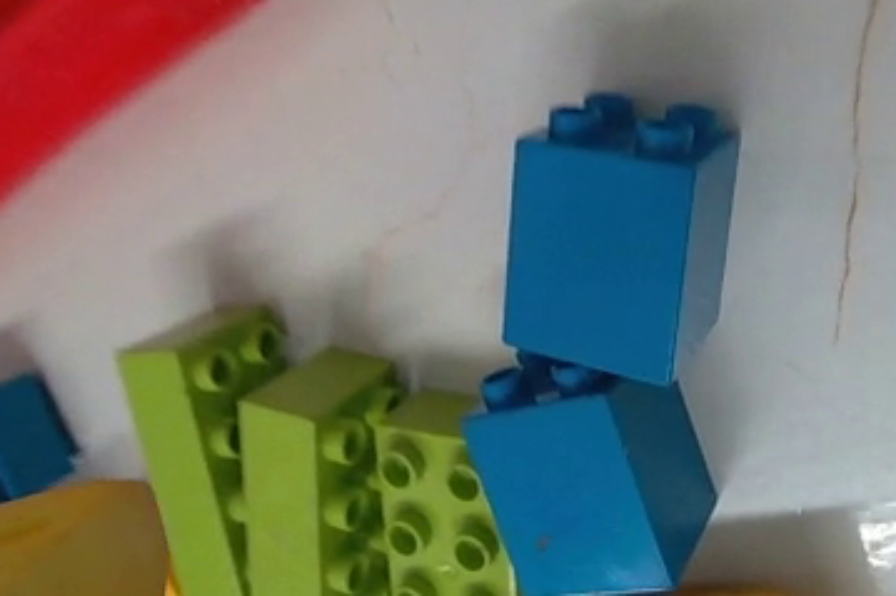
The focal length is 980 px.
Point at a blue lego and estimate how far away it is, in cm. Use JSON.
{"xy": [622, 195], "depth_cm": 16.1}
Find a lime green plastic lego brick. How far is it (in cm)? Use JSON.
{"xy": [315, 544], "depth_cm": 20.8}
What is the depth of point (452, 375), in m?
0.222
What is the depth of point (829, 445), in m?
0.190
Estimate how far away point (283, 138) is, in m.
0.227
